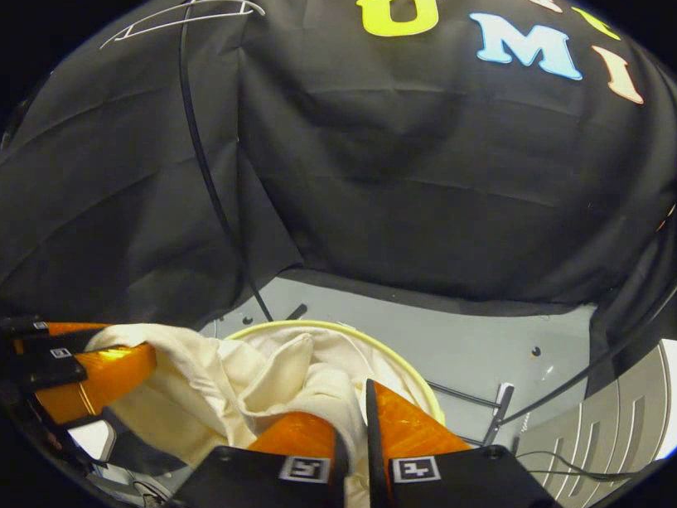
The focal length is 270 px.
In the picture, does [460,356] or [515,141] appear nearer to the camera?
[515,141]

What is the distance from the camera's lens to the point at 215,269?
2.905ft

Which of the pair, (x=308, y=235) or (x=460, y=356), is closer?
(x=460, y=356)

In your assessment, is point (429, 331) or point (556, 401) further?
point (429, 331)

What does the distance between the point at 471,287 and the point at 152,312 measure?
1164mm

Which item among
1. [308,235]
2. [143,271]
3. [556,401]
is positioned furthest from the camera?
[308,235]

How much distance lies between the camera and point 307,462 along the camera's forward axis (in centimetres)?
6.1

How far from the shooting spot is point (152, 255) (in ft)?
2.323

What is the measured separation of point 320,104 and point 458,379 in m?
1.055

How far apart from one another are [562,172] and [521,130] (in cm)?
18.6

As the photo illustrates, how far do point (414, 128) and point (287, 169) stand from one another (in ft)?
1.425

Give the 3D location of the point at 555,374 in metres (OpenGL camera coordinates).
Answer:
(0.716, -0.441, -0.565)

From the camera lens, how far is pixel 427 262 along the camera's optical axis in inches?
34.51

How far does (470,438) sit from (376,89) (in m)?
1.141

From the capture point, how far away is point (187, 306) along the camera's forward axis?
0.836 metres

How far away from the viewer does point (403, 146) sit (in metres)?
0.688

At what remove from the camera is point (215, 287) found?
90.0 cm

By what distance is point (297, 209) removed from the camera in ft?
2.994

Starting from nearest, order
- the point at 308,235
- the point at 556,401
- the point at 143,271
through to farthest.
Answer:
the point at 556,401
the point at 143,271
the point at 308,235

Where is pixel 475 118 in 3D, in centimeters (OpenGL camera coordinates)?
(36.8, 43.9, -57.8)

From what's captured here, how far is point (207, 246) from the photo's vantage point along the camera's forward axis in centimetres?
84.2

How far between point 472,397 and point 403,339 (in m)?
0.334

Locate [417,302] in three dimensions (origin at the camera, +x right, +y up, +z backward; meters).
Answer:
(0.302, -0.208, -0.971)
